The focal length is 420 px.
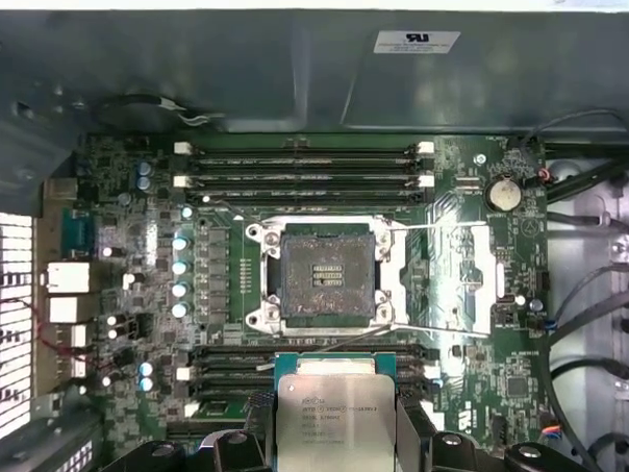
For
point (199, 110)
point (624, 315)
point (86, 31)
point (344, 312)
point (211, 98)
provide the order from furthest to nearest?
1. point (624, 315)
2. point (344, 312)
3. point (199, 110)
4. point (211, 98)
5. point (86, 31)

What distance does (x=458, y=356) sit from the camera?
26.1cm

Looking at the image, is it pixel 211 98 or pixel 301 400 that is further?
pixel 211 98

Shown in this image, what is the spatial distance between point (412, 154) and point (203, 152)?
0.131 metres

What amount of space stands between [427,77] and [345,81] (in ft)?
0.123

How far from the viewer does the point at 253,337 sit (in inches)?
10.18

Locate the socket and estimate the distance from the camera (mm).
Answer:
(328, 273), 260 mm

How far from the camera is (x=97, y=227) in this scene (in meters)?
0.259

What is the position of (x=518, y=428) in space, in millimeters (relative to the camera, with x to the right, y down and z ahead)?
(131, 124, 261)

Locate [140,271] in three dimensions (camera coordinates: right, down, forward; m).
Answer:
(-0.110, 0.022, 0.259)

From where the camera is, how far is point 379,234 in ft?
0.853

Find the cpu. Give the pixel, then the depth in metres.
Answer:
[328, 422], 0.148 metres

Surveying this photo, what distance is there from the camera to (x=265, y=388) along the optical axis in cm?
25.4

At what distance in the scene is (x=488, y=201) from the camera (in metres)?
0.266

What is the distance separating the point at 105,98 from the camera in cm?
20.7

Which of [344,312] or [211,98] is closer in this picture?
[211,98]

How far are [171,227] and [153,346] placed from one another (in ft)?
0.248

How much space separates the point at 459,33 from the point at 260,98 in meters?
0.102

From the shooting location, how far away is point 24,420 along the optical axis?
0.212 m
